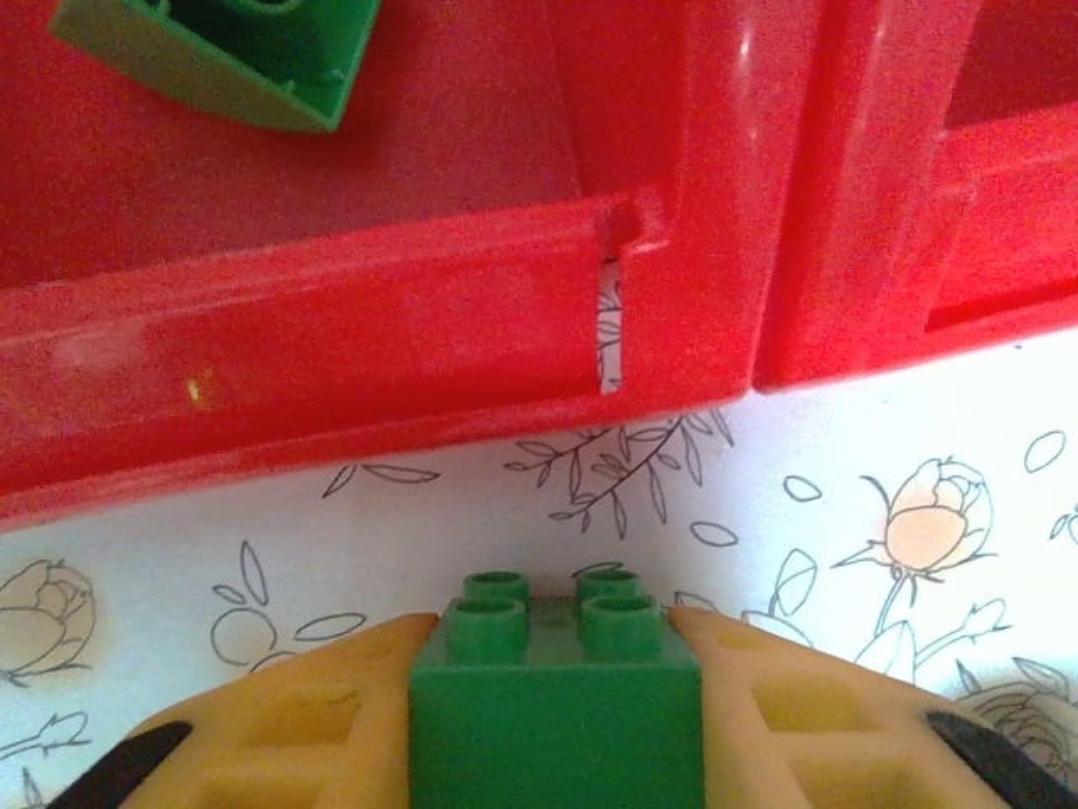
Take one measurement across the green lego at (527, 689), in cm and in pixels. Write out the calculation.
True size ≈ 3.2 cm
Endpoints: (410, 689), (699, 689)
Size in pixels = 699 − 410 = 289 px
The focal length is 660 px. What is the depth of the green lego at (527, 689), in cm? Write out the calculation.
Distance from the camera = focal length × true size ÷ size in pixels = 660 × 3.2 ÷ 289 = 7.3 cm
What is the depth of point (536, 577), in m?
0.102
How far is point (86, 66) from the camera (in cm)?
10.2
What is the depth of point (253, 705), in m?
0.068
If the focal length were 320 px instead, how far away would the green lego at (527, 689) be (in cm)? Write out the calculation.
Distance from the camera = focal length × true size ÷ size in pixels = 320 × 3.2 ÷ 289 = 3.5 cm
